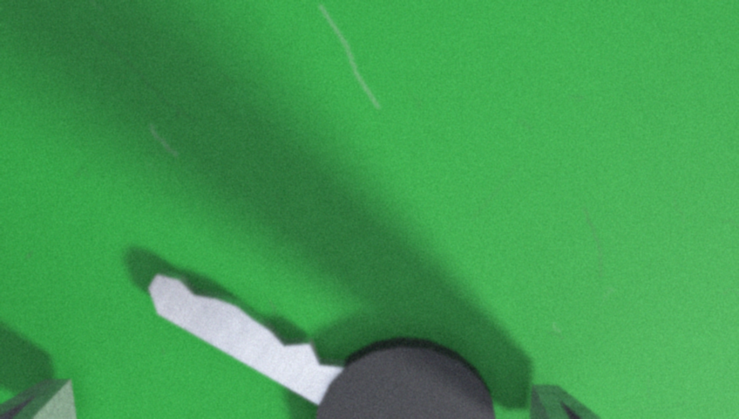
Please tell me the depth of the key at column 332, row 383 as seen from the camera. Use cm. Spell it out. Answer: ten centimetres
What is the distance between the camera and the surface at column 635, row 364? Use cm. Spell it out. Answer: ten centimetres
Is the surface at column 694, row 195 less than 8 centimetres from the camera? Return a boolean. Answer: false
